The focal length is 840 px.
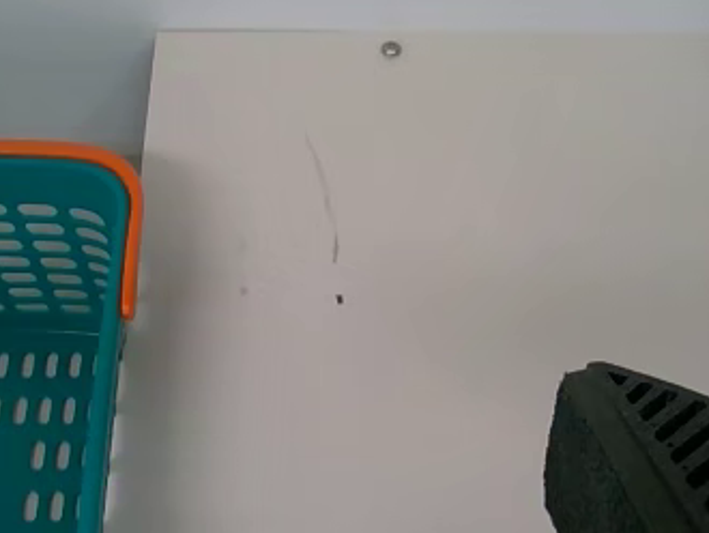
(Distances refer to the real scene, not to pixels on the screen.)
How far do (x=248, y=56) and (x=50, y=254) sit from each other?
7.76 inches

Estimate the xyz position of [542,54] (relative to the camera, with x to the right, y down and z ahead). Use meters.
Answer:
(0.133, -0.150, 0.616)

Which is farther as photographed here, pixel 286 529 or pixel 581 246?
pixel 581 246

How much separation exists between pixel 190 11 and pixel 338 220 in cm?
19.9

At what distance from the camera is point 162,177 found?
1.782 feet

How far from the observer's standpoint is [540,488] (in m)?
0.450

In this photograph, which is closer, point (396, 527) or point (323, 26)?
point (396, 527)

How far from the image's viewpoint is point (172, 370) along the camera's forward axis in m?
0.472

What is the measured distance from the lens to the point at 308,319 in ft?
1.623

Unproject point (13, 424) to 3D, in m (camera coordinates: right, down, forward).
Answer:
(-0.223, 0.103, 0.530)

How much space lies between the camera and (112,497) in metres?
0.432

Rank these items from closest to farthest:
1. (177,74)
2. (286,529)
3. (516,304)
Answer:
1. (286,529)
2. (516,304)
3. (177,74)

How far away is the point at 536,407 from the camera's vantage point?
47.5cm

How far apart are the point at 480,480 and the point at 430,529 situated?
3.9 centimetres

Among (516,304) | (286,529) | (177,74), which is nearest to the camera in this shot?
(286,529)

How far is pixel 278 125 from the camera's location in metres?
0.570

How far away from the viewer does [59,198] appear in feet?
1.640

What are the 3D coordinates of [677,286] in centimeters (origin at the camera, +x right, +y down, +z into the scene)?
(19.6, 1.3, 52.2)

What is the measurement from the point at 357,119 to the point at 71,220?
0.657ft

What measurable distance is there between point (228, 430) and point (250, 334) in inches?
2.39

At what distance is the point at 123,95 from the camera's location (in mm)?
670

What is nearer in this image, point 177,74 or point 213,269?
point 213,269

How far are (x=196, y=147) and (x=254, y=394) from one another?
182 millimetres
